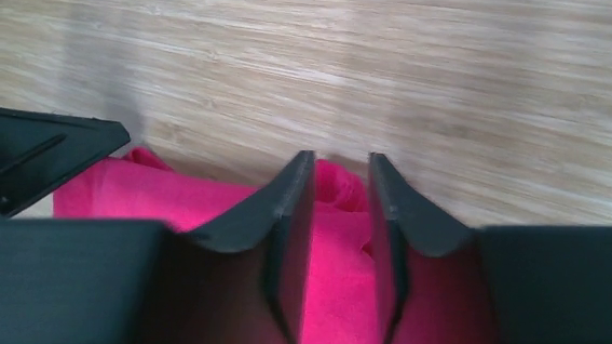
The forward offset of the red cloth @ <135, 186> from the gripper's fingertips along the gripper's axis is 4.0 cm.
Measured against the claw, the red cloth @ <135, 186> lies left.
